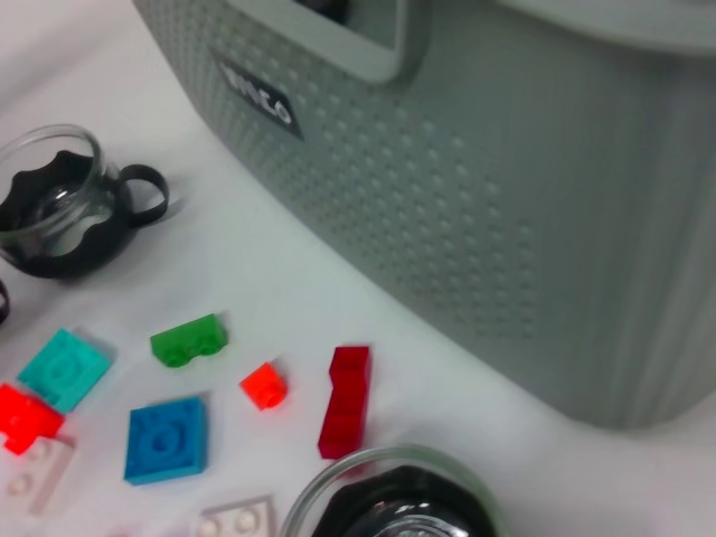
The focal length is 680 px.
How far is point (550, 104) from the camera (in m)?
0.14
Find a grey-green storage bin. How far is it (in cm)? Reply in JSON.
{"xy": [503, 190], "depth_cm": 17.4}
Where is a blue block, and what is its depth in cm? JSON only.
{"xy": [166, 440], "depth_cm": 29.2}
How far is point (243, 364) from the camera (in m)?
0.32
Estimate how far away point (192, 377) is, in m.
0.32
